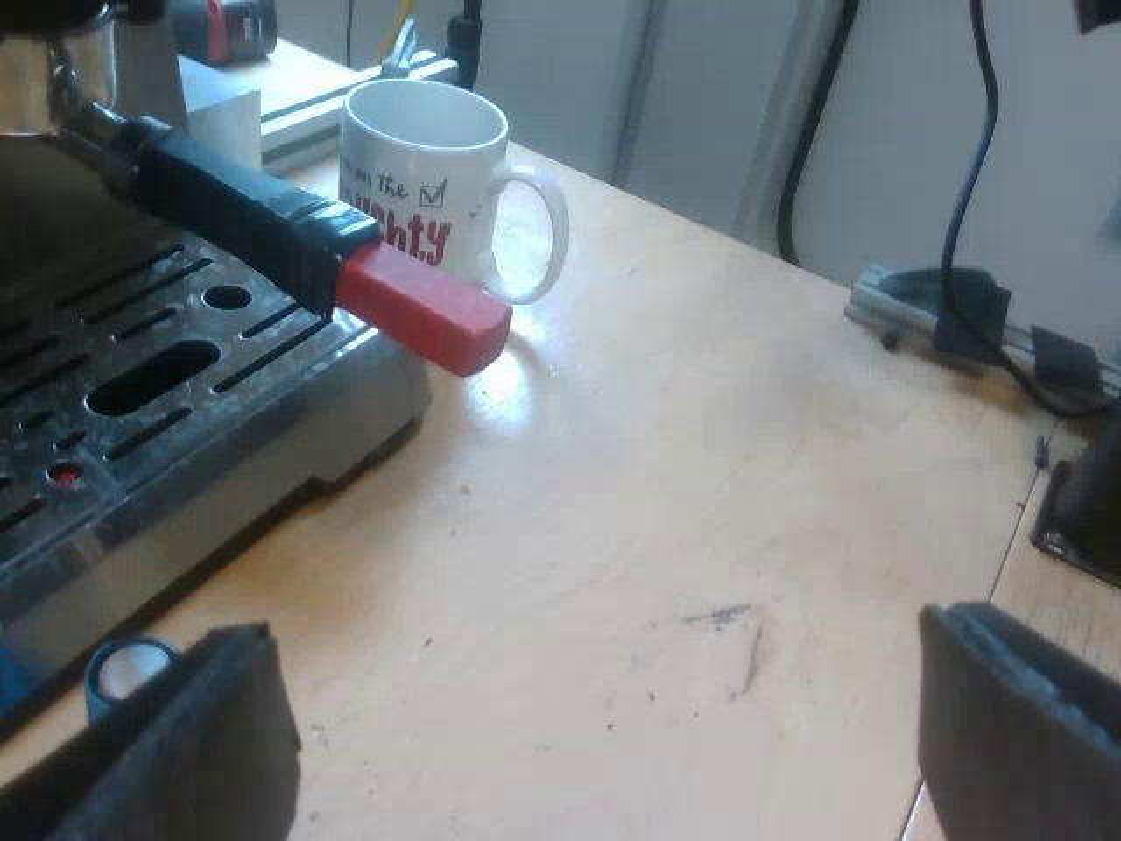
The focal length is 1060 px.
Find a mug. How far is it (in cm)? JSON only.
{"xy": [423, 167], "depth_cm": 50.0}
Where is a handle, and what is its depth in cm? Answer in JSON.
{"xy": [508, 174], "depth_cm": 52.3}
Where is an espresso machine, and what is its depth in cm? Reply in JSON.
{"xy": [188, 381], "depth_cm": 39.5}
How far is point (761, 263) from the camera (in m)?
0.676
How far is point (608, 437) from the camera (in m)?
0.510
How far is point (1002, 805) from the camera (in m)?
0.101
